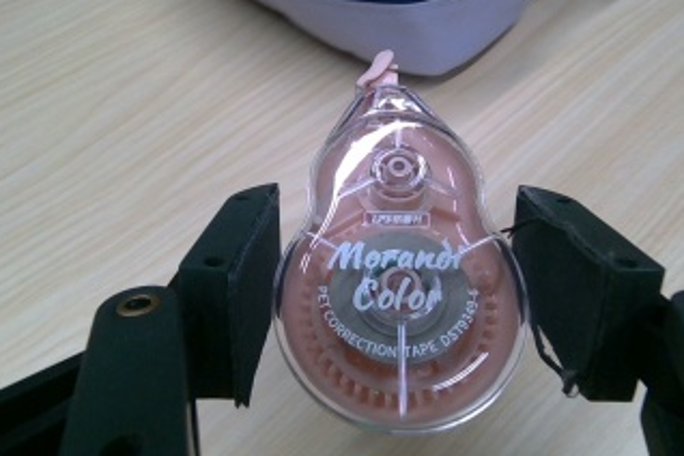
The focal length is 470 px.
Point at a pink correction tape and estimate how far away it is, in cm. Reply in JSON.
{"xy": [399, 306], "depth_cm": 7.6}
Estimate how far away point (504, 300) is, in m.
0.081
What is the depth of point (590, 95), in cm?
21.0
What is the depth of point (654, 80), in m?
0.212
